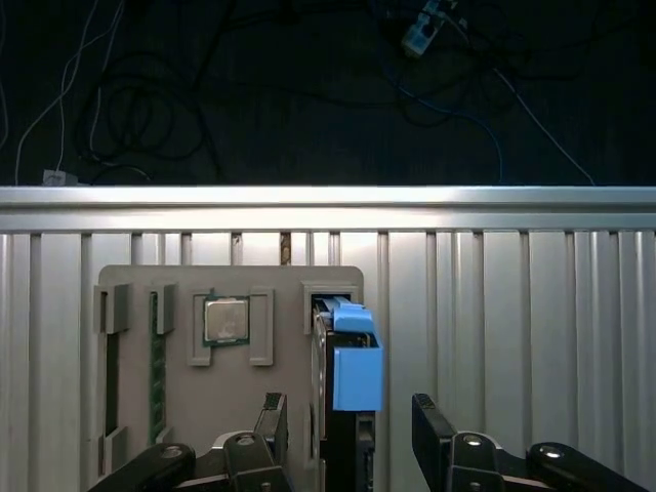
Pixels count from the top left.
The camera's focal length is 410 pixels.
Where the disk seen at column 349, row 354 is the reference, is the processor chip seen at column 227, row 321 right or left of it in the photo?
left
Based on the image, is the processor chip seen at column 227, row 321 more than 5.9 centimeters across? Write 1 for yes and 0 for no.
0
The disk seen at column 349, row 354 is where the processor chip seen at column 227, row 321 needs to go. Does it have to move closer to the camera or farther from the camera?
closer
